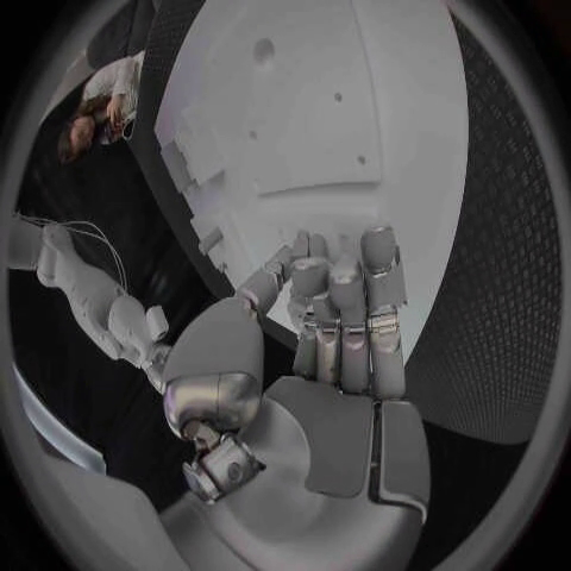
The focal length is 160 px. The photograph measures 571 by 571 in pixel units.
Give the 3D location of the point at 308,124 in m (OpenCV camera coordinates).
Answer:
(0.012, -0.077, 0.079)

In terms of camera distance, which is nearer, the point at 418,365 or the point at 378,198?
the point at 378,198

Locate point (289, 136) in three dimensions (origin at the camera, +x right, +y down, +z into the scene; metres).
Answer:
(0.001, -0.078, 0.091)

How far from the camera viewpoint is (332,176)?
3.64 inches

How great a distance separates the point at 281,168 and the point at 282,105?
0.038 m

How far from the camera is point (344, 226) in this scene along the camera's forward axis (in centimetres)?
11.1

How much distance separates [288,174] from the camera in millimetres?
111

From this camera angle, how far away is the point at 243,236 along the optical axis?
21.1cm

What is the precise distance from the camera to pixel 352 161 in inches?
3.12

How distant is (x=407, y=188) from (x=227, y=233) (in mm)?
208

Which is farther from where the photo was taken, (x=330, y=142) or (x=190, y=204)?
(x=190, y=204)

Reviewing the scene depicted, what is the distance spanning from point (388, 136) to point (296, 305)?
181mm

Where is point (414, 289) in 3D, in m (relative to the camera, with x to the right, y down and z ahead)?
(0.100, 0.003, 0.107)

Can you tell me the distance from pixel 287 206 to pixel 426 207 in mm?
108

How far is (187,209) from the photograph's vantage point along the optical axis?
0.302 meters

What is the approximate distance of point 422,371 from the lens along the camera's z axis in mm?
160

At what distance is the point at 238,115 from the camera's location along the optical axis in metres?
0.104

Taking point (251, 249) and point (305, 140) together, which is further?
point (251, 249)

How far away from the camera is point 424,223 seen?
77mm

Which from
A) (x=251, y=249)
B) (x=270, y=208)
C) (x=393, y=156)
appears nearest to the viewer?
(x=393, y=156)

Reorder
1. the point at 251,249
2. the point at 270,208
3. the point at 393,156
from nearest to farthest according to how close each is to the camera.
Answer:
the point at 393,156, the point at 270,208, the point at 251,249

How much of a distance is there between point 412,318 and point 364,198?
9.8cm

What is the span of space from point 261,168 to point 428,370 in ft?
0.861
